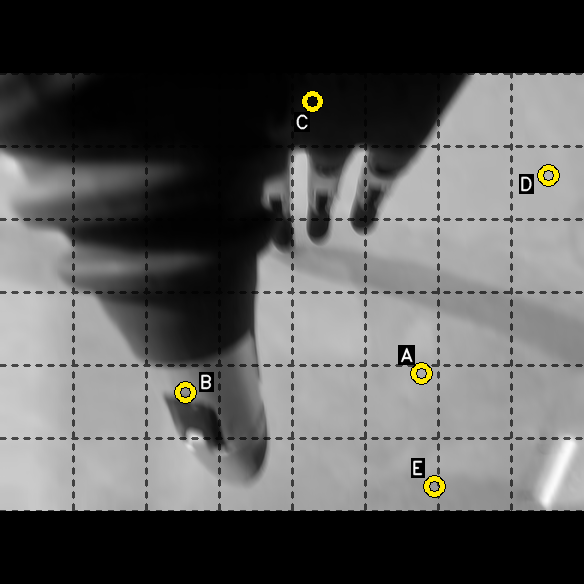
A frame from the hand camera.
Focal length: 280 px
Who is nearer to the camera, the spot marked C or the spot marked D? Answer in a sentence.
Comparing how far the spot marked C and the spot marked D are from the camera, the nearer is the spot marked C.

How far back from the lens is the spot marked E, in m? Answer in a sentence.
The distance from the camera to the spot marked E is 0.246 meters.

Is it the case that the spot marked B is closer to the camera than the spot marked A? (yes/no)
yes

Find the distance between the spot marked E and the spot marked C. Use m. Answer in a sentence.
The distance separating the spot marked E and the spot marked C is roughly 0.306 meters.

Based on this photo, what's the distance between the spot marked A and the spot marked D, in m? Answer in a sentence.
The distance from the spot marked A to the spot marked D is 0.203 meters.

